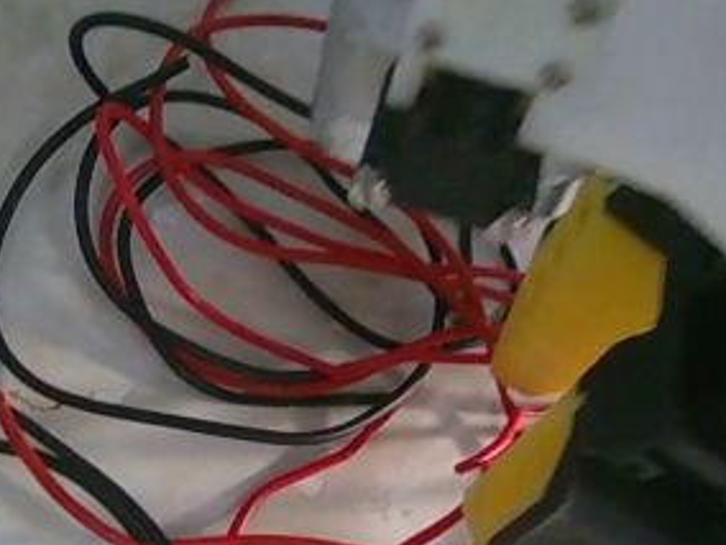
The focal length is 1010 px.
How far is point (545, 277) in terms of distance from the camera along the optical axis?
21.8 cm

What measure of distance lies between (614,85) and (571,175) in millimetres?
13

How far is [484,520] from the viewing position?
192mm

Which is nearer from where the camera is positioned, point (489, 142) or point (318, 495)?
point (489, 142)

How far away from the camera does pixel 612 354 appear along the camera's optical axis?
16.0 cm

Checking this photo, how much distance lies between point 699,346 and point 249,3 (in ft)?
0.621

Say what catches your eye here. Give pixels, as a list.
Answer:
- cables (256,277)

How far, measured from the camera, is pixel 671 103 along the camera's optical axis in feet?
0.420

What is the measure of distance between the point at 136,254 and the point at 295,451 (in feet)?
0.209

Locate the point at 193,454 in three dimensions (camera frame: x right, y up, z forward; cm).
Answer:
(-4.1, -4.4, 24.1)

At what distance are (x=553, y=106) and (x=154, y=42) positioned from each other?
17.7cm

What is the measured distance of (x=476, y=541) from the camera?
0.627 feet

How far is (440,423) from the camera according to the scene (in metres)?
0.274

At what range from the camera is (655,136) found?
0.126m

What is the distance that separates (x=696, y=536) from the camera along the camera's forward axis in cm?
15.6

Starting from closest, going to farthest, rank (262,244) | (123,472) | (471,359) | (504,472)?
(504,472)
(123,472)
(262,244)
(471,359)

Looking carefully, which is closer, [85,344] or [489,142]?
[489,142]

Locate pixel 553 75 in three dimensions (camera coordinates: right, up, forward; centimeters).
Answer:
(2.2, 2.3, 12.3)
